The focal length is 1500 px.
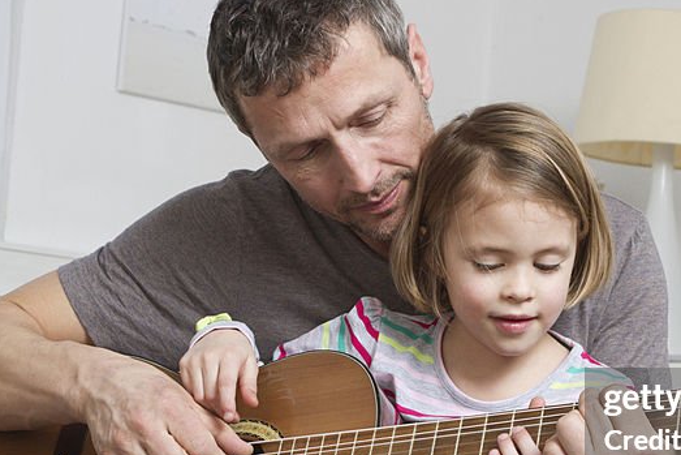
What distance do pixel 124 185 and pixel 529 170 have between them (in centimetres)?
282

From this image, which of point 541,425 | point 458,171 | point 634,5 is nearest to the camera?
point 541,425

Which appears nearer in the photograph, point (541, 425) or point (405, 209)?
point (541, 425)

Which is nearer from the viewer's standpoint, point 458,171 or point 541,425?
point 541,425

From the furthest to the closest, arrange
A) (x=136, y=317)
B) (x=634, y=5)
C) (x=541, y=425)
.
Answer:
(x=634, y=5) > (x=136, y=317) > (x=541, y=425)

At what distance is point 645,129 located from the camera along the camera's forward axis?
12.0 ft

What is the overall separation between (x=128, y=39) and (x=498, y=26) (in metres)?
1.30

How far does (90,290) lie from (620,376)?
0.65 m

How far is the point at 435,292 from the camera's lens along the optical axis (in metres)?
1.39

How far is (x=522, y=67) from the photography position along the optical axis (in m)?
4.64

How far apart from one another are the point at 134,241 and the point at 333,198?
27cm

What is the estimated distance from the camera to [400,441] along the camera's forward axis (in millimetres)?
1257

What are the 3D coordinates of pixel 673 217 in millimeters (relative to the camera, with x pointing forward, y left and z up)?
(3773, -849, 27)

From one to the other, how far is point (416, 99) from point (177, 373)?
37 centimetres

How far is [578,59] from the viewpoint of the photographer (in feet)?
14.6

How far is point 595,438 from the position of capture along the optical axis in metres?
1.10

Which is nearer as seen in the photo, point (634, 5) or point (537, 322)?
point (537, 322)

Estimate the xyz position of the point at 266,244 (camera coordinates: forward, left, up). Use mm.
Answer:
(1656, 81, -19)

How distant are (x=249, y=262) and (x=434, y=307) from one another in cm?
31

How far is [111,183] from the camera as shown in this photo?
402 cm

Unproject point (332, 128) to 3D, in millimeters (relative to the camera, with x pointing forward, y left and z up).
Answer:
(1504, 7, 99)

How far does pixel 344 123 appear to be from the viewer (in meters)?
1.50

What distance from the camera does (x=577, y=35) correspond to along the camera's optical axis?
4.48 metres
